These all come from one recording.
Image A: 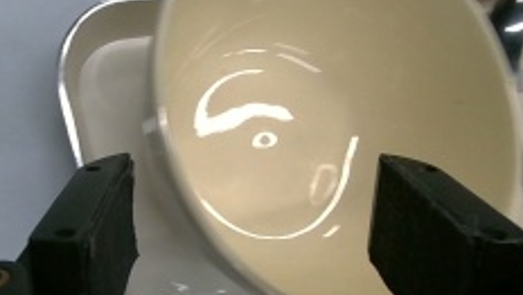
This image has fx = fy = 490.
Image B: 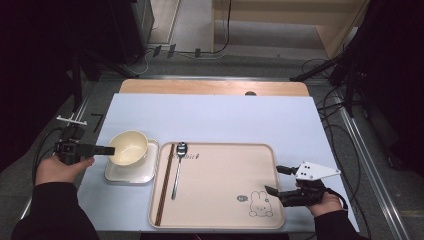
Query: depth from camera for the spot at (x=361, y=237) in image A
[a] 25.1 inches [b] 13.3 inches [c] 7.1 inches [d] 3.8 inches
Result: c
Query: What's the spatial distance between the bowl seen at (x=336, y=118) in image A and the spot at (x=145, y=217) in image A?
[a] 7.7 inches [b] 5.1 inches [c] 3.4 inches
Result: c
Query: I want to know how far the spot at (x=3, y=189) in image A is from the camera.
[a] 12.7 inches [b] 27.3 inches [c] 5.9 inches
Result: c
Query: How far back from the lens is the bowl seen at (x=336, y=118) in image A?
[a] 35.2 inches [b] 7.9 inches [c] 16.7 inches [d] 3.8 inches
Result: b
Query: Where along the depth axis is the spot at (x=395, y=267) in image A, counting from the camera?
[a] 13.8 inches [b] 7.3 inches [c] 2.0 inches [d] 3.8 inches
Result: d
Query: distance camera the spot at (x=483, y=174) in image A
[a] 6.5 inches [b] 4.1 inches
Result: a
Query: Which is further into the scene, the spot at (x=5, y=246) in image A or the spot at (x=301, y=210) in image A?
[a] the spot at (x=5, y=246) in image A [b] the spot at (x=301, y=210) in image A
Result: b
